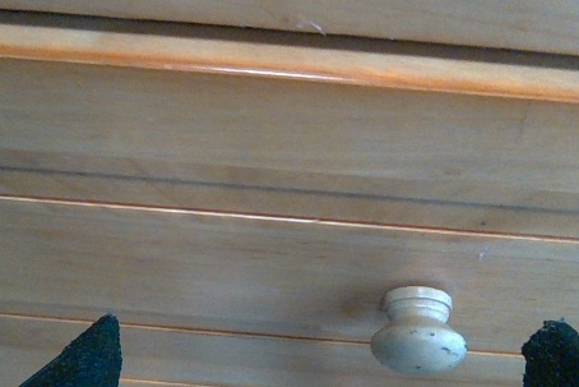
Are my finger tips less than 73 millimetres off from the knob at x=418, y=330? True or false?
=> True
